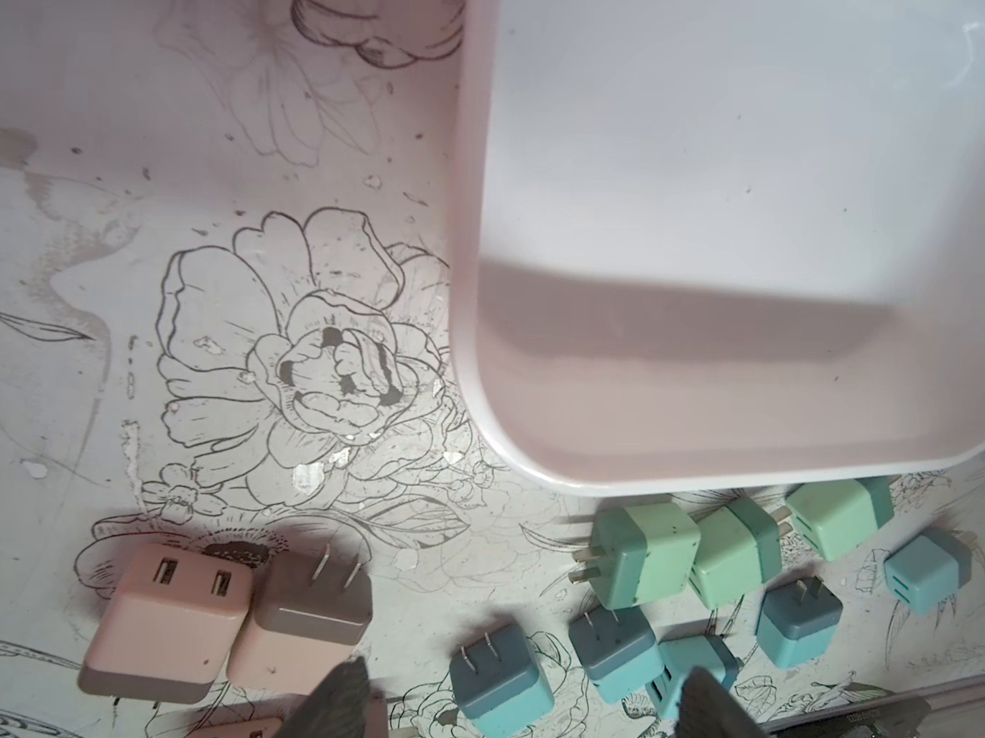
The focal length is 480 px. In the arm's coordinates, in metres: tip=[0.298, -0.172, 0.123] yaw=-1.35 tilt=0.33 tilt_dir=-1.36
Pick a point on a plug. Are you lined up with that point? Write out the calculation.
Plug: at (177, 609)
Spot straight below the gripper: (431, 425)
Offset right in the picture ≈ -0.092 m
Offset up in the picture ≈ -0.040 m
Picture right, in the arm's axes = (cos(yaw), sin(yaw)) = (cos(-1.35), sin(-1.35)) = (0.219, -0.976)
Picture up, in the arm's axes = (-sin(yaw), cos(yaw)) = (0.976, 0.219)
Move = offset right · picture right + offset up · picture up = -0.092 · (0.219, -0.976) + (-0.040) · (0.976, 0.219) = (-0.059, 0.081) m
Target = tip + move = (0.298, -0.172) + (-0.059, 0.081) = (0.239, -0.091) m
Length of the move = √((-0.059)² + 0.081²) = 0.100 m
Lined up (within 0.02 m)? 0.100 ≥ 0.02, so no
